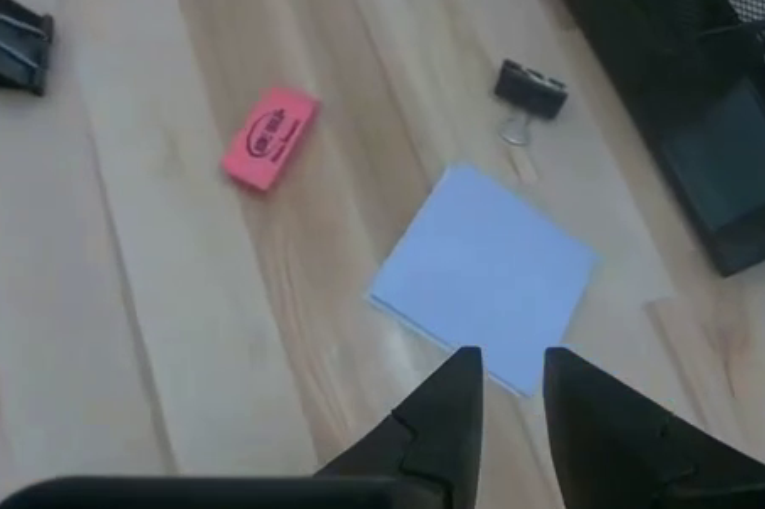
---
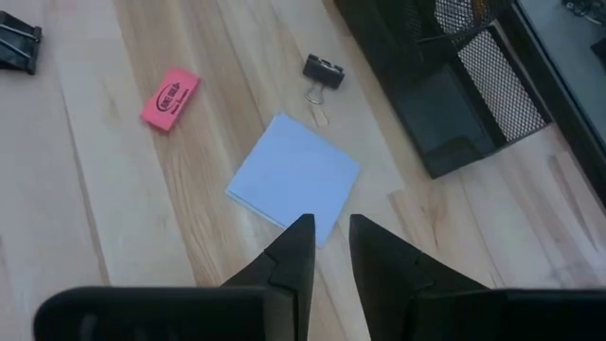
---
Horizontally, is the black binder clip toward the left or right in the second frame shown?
Left

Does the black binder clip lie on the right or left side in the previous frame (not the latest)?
Right

